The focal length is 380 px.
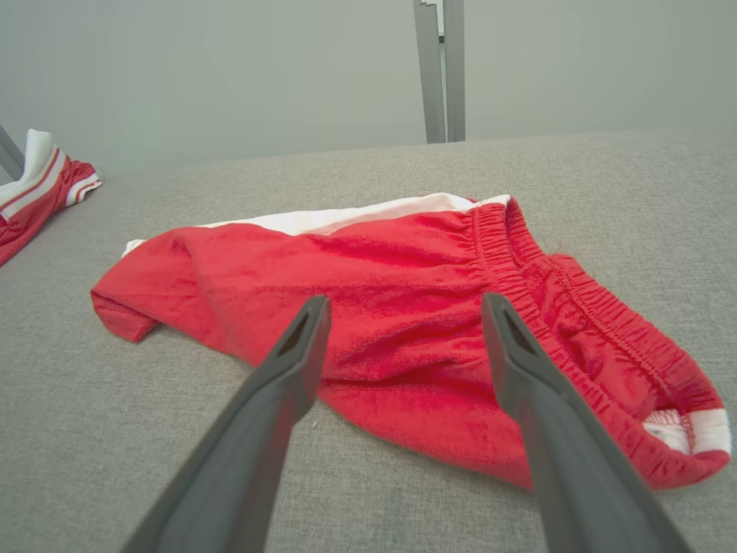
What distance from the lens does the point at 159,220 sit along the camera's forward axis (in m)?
0.38

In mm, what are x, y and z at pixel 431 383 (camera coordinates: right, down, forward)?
(30, 50, 175)

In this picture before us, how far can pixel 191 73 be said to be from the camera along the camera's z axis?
2.386 feet

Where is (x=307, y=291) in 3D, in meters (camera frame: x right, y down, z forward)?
(-0.031, 0.008, 0.196)

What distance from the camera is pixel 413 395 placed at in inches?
6.98

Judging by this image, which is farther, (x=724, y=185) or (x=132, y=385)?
(x=724, y=185)

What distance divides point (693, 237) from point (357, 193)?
0.851 feet

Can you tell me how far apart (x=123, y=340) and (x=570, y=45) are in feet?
2.34

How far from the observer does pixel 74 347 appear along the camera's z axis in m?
0.27

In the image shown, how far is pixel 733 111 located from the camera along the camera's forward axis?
57.7 cm

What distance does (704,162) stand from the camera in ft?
1.00

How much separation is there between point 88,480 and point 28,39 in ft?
3.06

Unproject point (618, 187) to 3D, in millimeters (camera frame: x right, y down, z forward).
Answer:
(203, -72, 293)

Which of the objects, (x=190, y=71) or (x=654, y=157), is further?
(x=190, y=71)

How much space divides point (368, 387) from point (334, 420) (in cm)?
2.7

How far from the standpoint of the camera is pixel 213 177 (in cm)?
45.2

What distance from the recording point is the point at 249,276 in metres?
0.22

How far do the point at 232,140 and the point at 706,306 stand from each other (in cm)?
82.6

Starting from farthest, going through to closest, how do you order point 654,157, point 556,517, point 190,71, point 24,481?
point 190,71 → point 654,157 → point 24,481 → point 556,517

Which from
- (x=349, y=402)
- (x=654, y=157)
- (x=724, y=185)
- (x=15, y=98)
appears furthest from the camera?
(x=15, y=98)

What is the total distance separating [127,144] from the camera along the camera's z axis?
2.819ft

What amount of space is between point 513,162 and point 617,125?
1.446ft

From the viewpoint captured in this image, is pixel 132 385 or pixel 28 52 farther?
pixel 28 52
